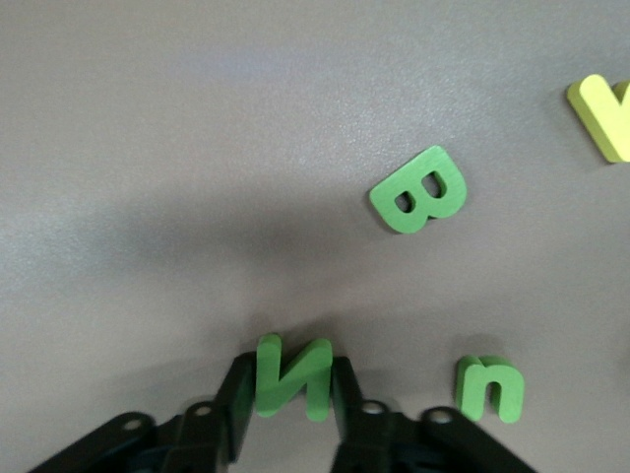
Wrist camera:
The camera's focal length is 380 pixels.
Question: closer one? the spot at (93, 448) / the spot at (201, 65)
Answer: the spot at (93, 448)

Question: the depth at the spot at (496, 231)? Report lengths in millimetres.
Answer: 143 mm

Question: Please give distance of the spot at (201, 65) from the spot at (395, 120). Report lengths in millimetres.
Answer: 74 mm

Question: I'm trying to figure out if the spot at (24, 318) or the spot at (518, 44) is closer to the camera. Which?
Answer: the spot at (518, 44)

Question: How far are the spot at (518, 44) and the spot at (444, 381) from each other? Report lengths in millimetres.
Answer: 129 mm

